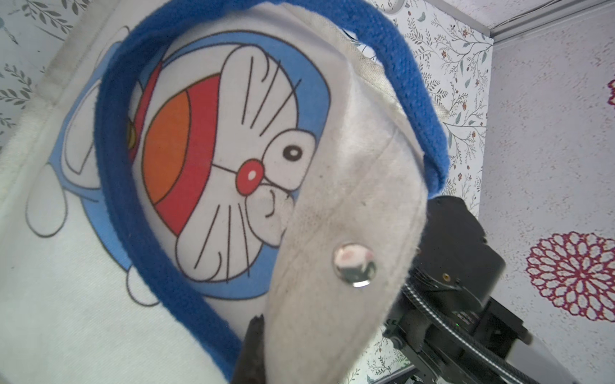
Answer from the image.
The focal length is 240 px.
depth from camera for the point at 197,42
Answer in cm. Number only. 12.5
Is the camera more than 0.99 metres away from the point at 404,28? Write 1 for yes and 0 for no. 0
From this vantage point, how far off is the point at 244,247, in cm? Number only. 11.5
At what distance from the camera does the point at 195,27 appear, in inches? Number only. 5.0
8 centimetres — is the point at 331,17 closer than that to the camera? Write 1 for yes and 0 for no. 0
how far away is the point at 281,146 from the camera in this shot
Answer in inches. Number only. 4.5
